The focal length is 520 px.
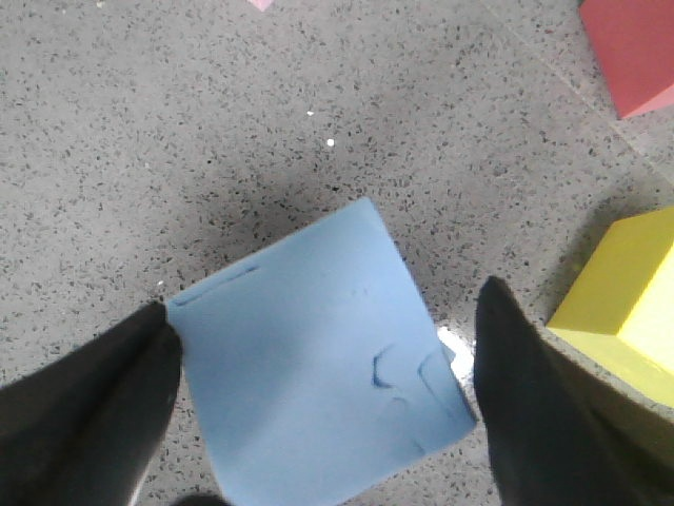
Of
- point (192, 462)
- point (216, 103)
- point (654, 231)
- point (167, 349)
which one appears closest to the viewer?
point (167, 349)

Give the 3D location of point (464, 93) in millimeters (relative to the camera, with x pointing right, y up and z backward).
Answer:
(62, 67, -253)

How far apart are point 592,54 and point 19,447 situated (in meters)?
0.276

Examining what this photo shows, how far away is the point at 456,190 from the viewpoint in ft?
0.809

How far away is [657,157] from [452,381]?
19.4cm

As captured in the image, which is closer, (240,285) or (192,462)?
(240,285)

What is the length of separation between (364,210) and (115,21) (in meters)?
0.205

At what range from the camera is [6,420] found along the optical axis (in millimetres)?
66

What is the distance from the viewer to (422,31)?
25.8 centimetres

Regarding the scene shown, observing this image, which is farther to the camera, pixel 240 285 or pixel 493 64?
pixel 493 64

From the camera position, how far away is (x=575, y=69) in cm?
25.4

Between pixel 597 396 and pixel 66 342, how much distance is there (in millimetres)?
230

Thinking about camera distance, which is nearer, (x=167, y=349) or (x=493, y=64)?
(x=167, y=349)

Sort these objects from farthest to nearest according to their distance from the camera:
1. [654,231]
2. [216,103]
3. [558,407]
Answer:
[216,103]
[654,231]
[558,407]

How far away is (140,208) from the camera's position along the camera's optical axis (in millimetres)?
246

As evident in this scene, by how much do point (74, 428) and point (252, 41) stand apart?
219 mm

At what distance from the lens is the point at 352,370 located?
0.380 ft

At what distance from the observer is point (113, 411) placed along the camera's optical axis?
0.084 m

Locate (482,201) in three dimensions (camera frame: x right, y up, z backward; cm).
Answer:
(6.9, 1.3, -24.6)

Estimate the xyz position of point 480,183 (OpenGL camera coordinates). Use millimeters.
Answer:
(68, 22, -247)

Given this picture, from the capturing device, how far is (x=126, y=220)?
246 mm

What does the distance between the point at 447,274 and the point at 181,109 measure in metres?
0.151

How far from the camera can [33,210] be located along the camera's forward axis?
0.246m
